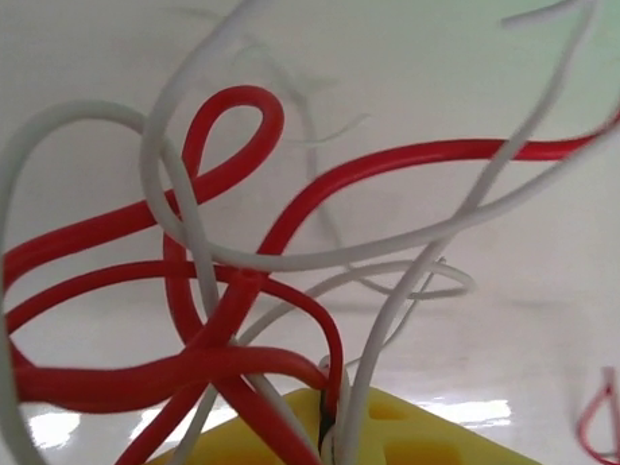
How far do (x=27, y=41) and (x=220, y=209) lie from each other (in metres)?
0.064

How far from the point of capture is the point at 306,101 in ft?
0.493

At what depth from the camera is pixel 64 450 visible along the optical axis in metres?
0.147

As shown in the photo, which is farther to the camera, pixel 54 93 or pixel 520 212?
pixel 520 212

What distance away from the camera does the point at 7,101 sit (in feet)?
0.438

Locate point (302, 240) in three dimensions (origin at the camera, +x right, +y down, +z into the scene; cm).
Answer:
(-0.2, 0.2, 15.5)

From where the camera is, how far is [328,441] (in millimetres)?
73

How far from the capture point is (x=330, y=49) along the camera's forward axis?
0.150m

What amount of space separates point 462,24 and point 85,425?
6.26 inches

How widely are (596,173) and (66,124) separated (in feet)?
0.538

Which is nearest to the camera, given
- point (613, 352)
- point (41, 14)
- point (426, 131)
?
point (41, 14)

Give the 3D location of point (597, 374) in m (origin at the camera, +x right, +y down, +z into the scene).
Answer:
(0.103, 0.050, 0.185)

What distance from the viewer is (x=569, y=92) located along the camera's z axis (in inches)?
6.66

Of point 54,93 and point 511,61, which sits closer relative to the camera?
point 54,93

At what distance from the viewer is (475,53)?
0.160m

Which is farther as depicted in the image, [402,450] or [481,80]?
[481,80]

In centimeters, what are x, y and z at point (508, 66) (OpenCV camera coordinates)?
(6.3, -5.2, 16.3)

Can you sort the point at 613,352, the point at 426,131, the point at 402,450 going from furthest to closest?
1. the point at 613,352
2. the point at 426,131
3. the point at 402,450

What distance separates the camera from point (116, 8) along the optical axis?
13.6 centimetres

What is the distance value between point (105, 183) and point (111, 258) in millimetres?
20

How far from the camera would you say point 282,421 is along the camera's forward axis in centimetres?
6.4

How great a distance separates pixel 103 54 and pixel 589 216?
0.159m

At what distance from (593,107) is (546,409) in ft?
0.343
